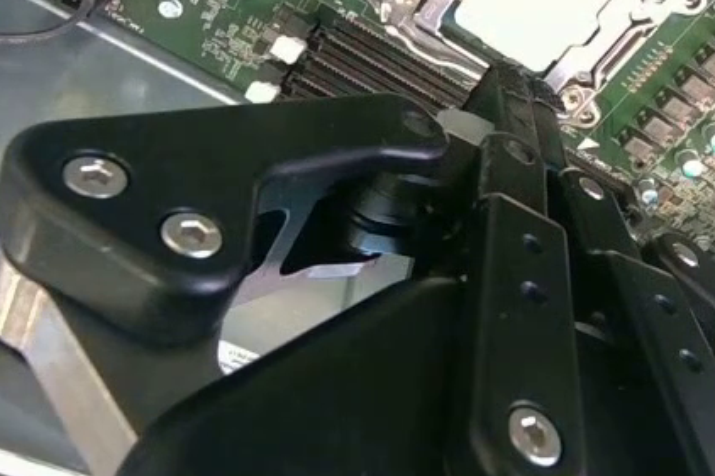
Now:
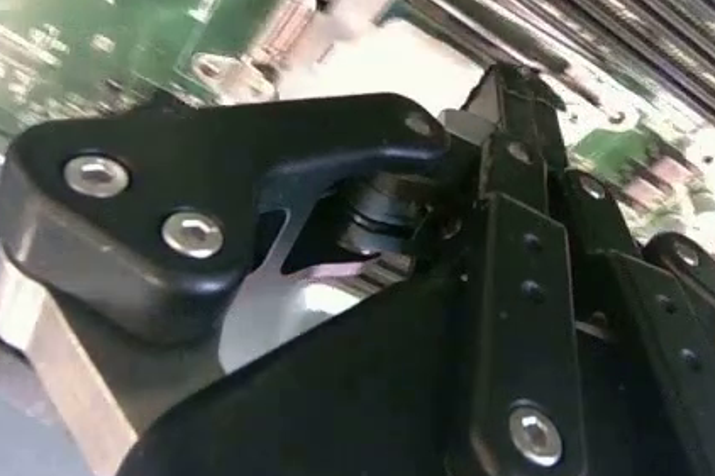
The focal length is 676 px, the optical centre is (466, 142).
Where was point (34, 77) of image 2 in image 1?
[223, 4]
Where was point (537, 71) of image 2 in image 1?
out of view
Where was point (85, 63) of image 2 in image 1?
out of view
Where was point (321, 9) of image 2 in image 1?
out of view
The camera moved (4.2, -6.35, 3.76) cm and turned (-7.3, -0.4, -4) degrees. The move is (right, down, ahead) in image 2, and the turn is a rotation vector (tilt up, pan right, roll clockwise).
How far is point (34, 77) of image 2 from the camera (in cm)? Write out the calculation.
Same point in image 1: (223, 4)
Lens distortion: small
Without the rotation = (223, 4) rotated by (7.3, 0.4, 4) degrees = (233, -105)
Shift in x = 233 - 34 = 199 px
Pixels from centre = 233 - 466 = -233 px
Depth = (focal length * move right - pixels from centre * move ahead) / shift = (676 * 4.2 - (-233) * 3.76) / 199 = (2839.2 - (-876.08)) / 199 = 3715.28 / 199 = 18.7 cm
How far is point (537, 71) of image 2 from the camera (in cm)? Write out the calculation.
Same point in image 1: out of view, so can't triangulate
Depth by eye: about 17.0 cm
